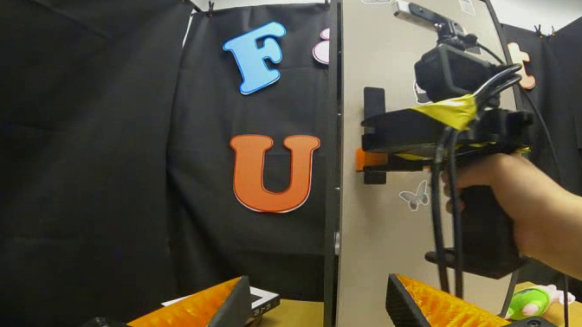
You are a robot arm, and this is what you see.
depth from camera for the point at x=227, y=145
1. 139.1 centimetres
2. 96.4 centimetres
2. 96.4 centimetres

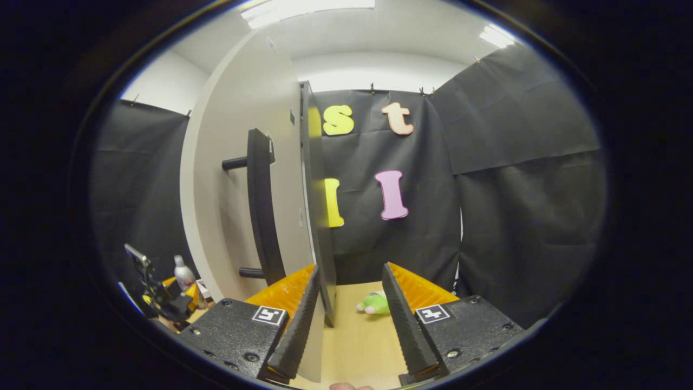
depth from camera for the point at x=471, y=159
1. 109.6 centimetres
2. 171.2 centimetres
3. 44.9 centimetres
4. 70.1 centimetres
4. 70.1 centimetres

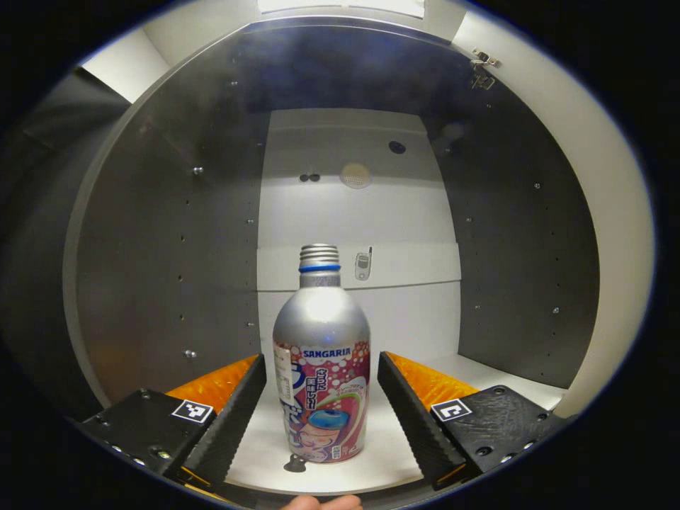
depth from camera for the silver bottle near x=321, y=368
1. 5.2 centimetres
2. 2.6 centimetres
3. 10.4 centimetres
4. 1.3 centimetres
3. 10.4 centimetres

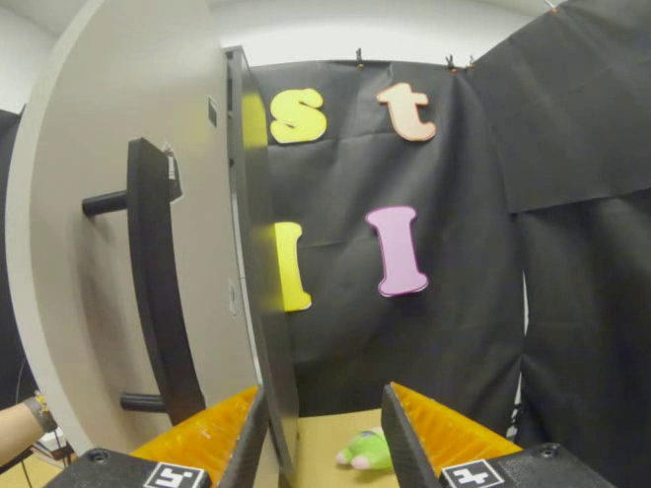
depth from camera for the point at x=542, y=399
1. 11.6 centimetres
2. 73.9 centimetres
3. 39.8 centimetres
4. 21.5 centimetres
2. 73.9 centimetres

